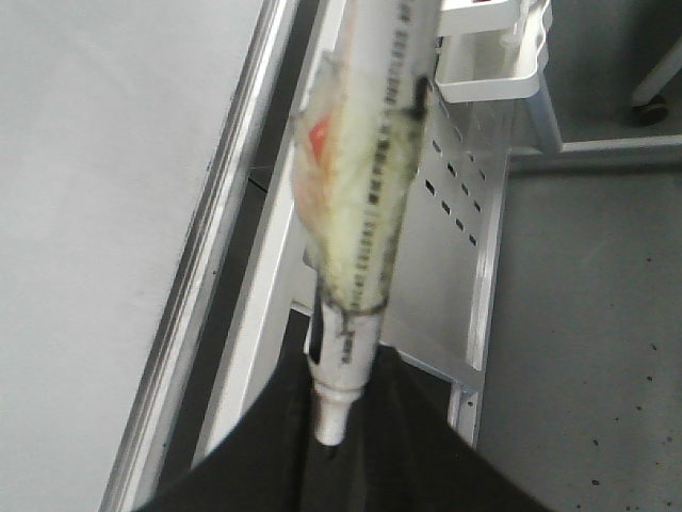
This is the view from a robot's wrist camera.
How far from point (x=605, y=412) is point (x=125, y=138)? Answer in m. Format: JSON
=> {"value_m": 0.886}
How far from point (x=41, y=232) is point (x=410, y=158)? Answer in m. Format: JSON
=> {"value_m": 0.129}
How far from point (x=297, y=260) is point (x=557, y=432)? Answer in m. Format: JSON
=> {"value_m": 0.781}
